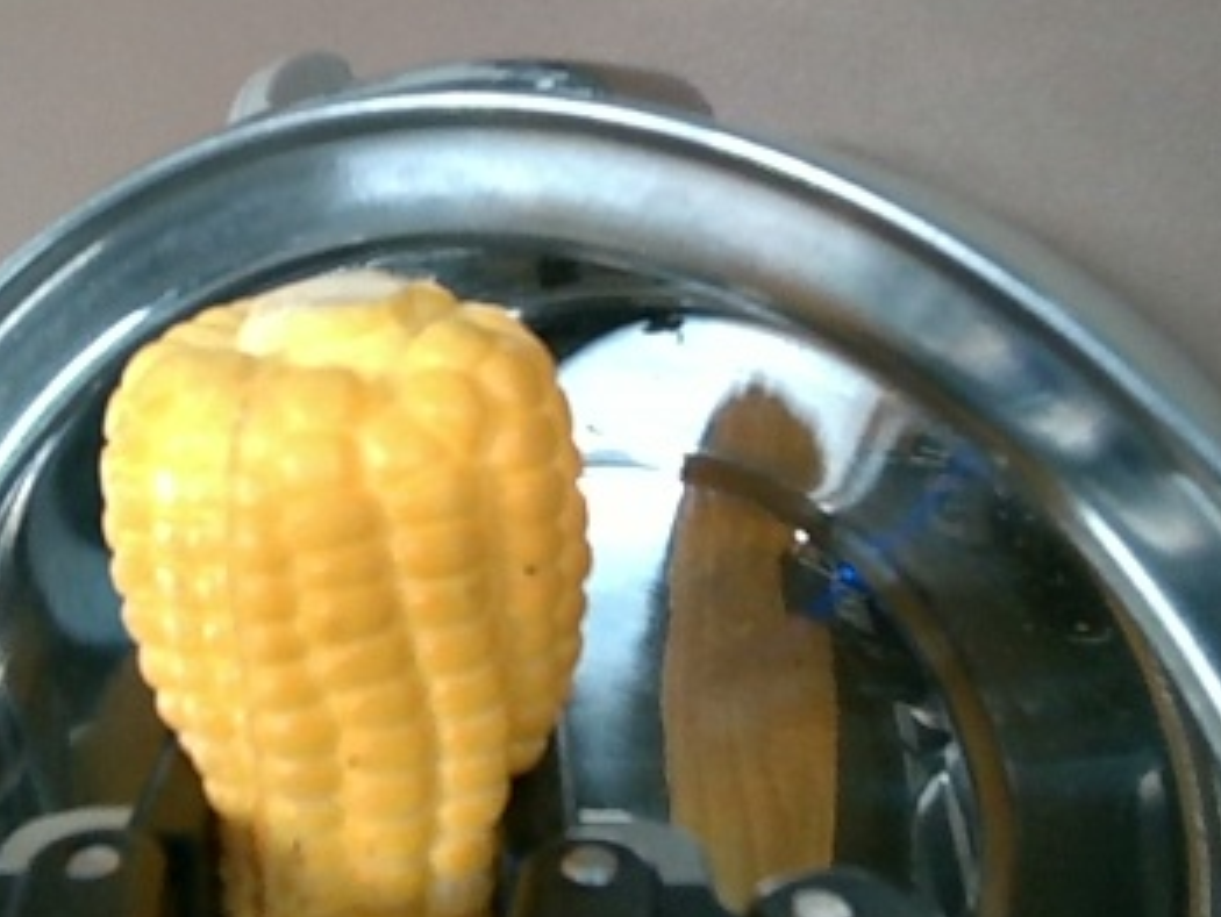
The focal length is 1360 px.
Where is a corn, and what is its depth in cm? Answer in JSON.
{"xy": [350, 653], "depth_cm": 11.9}
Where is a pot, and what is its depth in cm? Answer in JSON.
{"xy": [814, 235], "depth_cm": 15.8}
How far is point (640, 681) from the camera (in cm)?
23.5
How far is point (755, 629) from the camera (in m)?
0.23
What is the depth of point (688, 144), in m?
0.16
